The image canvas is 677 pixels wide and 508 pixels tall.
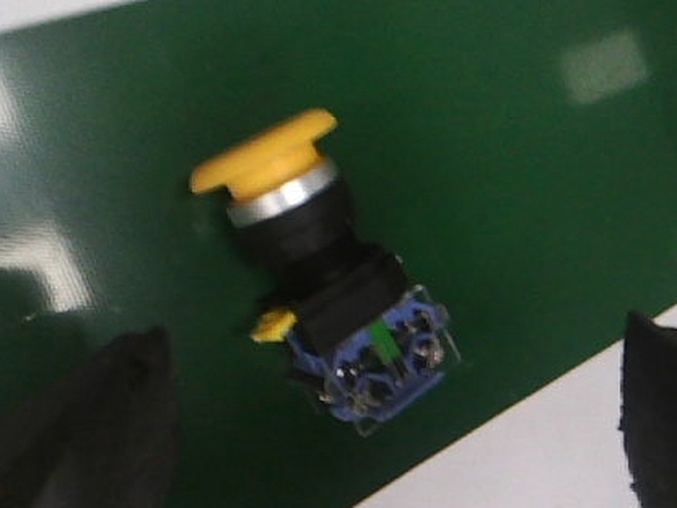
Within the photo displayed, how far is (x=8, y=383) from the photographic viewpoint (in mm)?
181

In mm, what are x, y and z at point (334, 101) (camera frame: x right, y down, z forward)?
(-1, -40, 207)

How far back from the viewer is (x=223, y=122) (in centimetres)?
19.6

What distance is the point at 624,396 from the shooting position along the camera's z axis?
111 mm

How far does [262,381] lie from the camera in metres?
0.201

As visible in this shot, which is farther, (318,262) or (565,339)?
(565,339)

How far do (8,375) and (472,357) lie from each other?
0.374 ft

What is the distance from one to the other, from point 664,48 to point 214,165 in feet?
0.518

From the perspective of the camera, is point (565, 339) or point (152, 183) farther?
point (565, 339)

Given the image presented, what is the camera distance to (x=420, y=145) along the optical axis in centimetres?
21.6

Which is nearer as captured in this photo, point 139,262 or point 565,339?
point 139,262

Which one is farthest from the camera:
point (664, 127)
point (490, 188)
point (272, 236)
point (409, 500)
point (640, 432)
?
point (409, 500)

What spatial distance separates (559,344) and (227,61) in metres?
0.122

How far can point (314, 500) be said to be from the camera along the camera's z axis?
0.672 ft

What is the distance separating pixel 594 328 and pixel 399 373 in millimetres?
73

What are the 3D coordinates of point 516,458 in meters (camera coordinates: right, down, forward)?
(0.068, 0.077, 0.305)

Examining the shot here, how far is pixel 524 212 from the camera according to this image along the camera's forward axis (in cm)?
22.7

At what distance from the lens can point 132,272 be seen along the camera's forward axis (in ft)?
0.629

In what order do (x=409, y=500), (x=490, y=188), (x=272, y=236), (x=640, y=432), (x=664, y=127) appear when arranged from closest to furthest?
(x=640, y=432) → (x=272, y=236) → (x=490, y=188) → (x=664, y=127) → (x=409, y=500)

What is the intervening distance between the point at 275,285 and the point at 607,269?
10.3 centimetres

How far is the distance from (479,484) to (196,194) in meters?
0.168

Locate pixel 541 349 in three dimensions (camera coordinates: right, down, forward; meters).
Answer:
(0.058, 0.027, 0.228)

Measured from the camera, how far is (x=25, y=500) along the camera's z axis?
7.8cm
